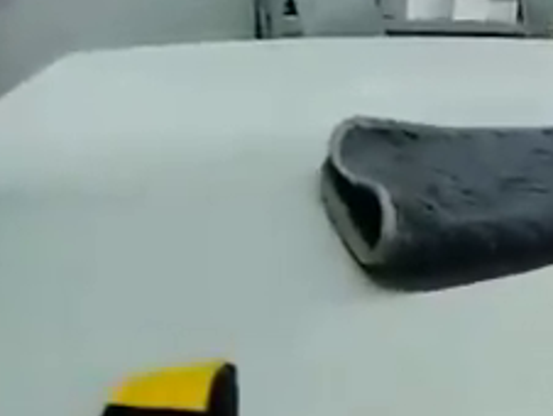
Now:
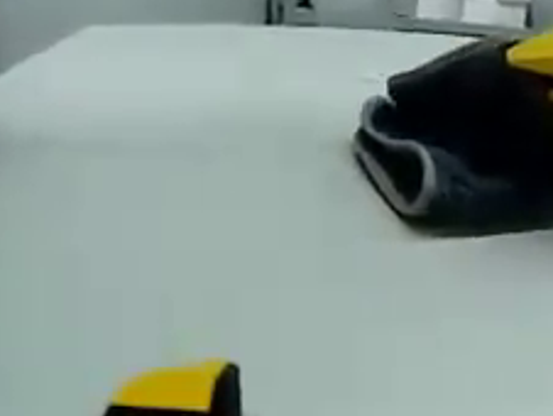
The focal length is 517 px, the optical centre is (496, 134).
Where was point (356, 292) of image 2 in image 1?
[310, 364]
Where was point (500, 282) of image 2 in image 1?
[469, 343]
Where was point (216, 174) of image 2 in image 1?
[177, 224]
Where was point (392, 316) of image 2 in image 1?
[348, 393]
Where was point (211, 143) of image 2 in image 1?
[175, 185]
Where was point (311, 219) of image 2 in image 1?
[270, 273]
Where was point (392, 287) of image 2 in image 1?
[350, 356]
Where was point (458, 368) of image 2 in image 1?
out of view
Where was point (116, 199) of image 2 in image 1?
[75, 259]
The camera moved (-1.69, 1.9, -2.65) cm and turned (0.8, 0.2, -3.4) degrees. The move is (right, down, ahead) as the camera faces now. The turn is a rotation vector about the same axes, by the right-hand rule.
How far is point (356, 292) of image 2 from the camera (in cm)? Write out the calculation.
In image 1: (310, 364)
Lens distortion: too large to triangulate
Depth by eye ≈ 18.5 cm
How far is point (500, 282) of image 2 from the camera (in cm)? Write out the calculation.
In image 1: (469, 343)
Lens distortion: too large to triangulate
Depth by eye ≈ 20.9 cm
